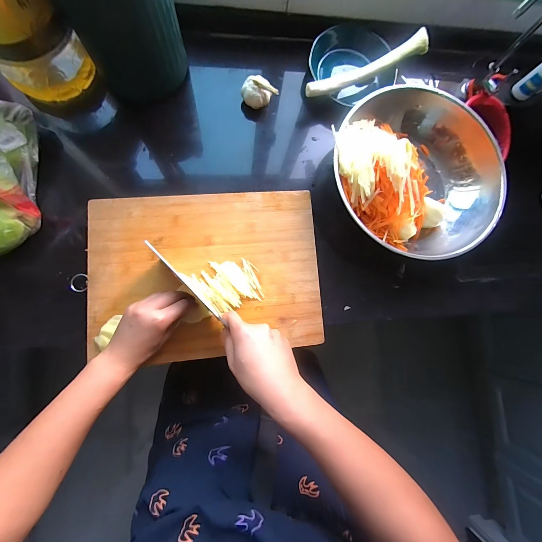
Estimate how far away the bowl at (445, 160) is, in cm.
47.4
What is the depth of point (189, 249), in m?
0.434
